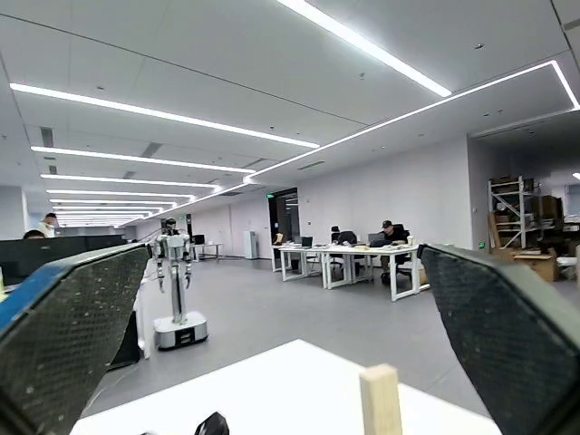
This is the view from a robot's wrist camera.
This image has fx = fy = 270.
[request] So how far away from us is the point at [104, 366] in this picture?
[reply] ~7.8 centimeters.
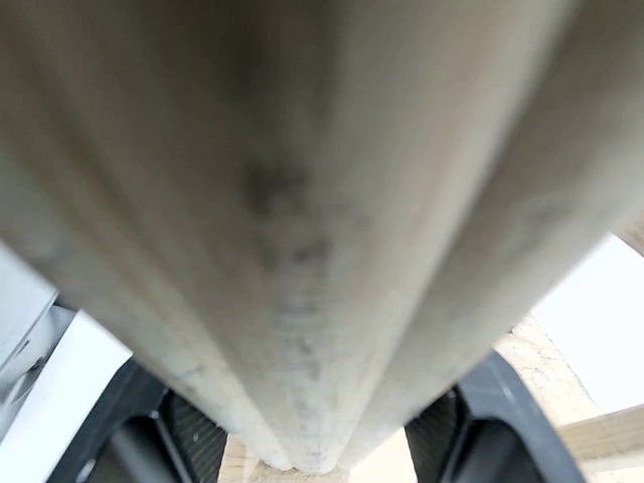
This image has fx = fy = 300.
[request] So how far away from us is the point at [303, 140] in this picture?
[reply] ~3.8 centimeters.
